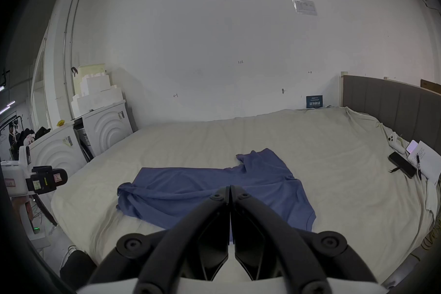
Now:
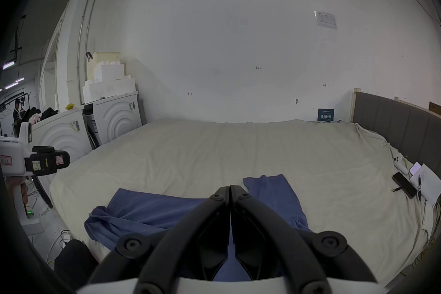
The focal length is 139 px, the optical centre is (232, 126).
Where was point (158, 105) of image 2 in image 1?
[146, 111]
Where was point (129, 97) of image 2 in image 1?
[117, 106]
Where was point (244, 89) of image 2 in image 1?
[229, 85]
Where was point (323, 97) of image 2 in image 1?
[310, 84]
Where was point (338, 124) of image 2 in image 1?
[328, 110]
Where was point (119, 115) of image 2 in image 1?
[109, 125]
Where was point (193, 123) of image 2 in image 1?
[181, 125]
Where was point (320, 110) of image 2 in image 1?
[308, 97]
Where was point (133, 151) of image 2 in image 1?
[125, 159]
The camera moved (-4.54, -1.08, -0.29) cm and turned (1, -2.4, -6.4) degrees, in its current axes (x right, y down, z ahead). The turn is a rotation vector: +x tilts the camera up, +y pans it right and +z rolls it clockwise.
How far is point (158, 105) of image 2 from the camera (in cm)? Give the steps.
Same point in image 1: (146, 111)
Lens distortion: too large to triangulate
Depth by eye ≈ 135.9 cm
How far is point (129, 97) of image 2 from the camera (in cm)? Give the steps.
Same point in image 1: (117, 106)
Lens distortion: too large to triangulate
Depth by eye ≈ 112.5 cm
